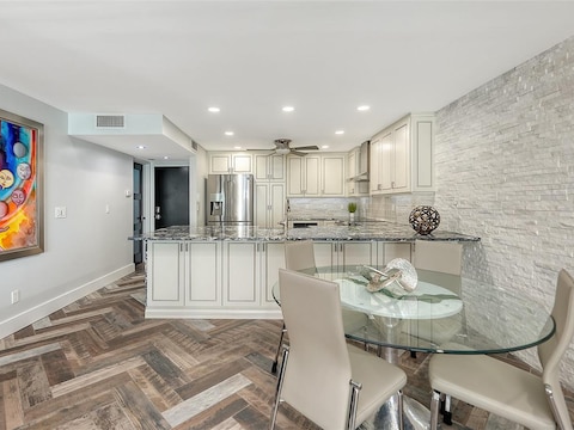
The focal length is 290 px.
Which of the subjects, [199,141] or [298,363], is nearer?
[298,363]

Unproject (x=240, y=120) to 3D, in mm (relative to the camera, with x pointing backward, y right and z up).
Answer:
(-3615, -617, 1218)

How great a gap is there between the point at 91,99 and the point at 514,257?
165 inches

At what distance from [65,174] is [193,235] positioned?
183 cm

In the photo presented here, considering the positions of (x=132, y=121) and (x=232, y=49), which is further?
(x=132, y=121)

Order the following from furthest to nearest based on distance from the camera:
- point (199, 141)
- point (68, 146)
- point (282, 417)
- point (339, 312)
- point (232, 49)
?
1. point (199, 141)
2. point (68, 146)
3. point (232, 49)
4. point (282, 417)
5. point (339, 312)

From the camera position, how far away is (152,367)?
2.07 metres

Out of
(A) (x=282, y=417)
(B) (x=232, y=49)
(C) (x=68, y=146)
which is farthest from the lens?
(C) (x=68, y=146)

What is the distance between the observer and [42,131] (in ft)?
9.13

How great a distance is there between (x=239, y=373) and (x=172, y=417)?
56cm

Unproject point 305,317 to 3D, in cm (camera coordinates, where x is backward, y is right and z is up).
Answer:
(-126, 7, -45)

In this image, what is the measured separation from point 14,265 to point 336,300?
10.4 feet

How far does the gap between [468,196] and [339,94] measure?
1.67 meters

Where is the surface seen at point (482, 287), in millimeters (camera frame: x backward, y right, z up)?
(-2096, 1308, -494)

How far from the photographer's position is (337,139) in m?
4.78

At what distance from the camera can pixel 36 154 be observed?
2721mm

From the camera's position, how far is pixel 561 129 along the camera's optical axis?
2181 mm

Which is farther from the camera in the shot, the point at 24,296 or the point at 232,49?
the point at 24,296

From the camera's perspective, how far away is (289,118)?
3620mm

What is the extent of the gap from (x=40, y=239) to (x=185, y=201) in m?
2.95

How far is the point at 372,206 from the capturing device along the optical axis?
539cm

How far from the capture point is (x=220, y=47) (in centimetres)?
193

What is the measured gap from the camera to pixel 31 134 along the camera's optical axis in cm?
267
